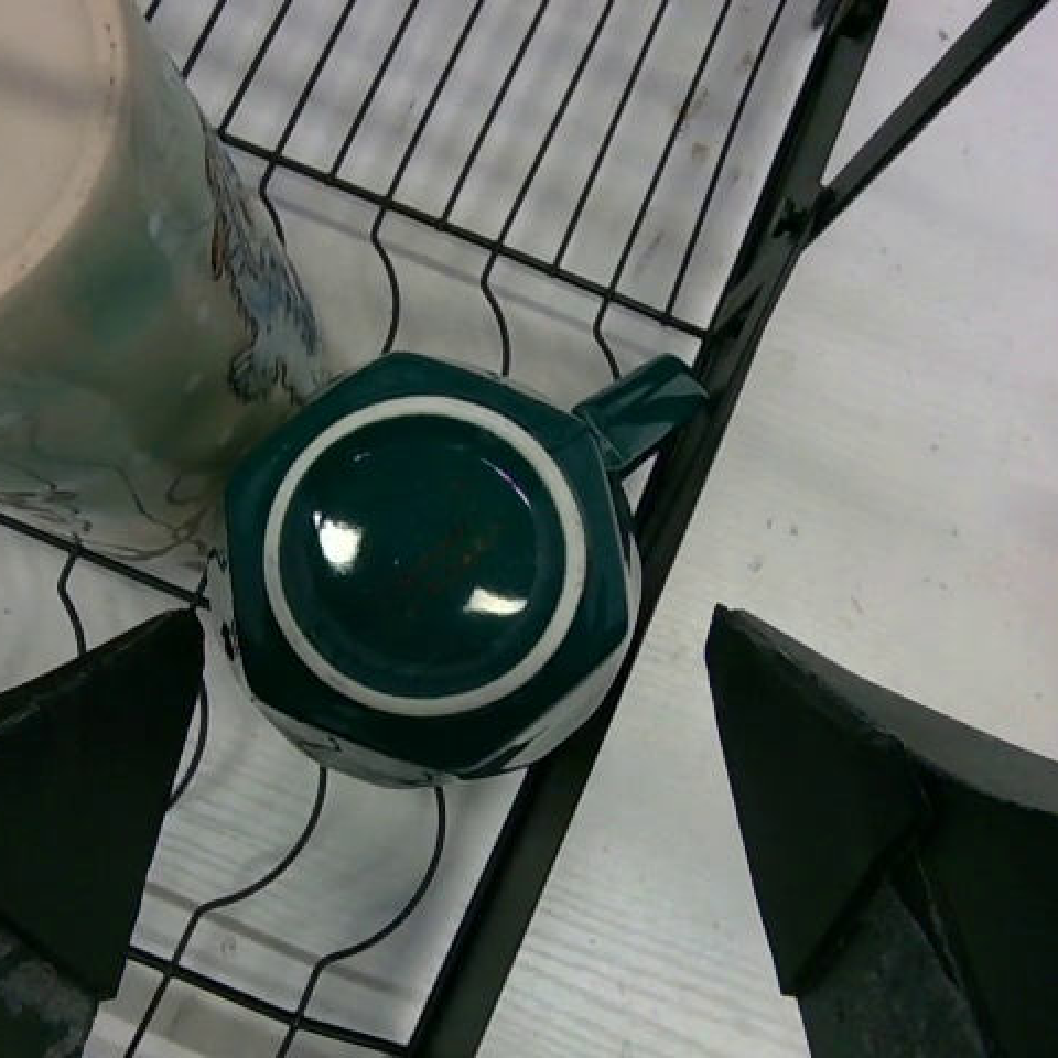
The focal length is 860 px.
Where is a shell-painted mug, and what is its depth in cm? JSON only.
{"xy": [424, 585], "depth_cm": 12.1}
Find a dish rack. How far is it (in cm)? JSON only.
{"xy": [541, 192], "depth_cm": 27.3}
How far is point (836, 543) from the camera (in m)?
0.27
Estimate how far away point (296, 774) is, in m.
0.25
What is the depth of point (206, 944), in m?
0.24
